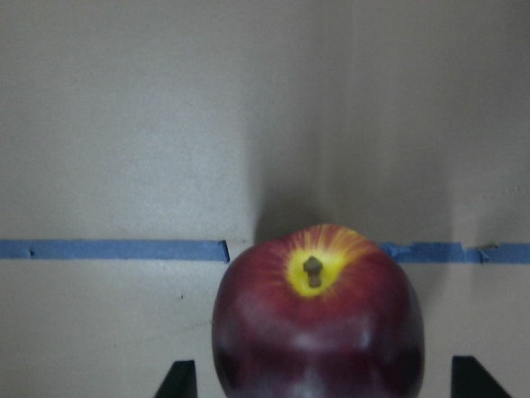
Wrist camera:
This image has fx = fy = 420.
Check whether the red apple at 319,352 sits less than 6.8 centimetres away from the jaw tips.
yes
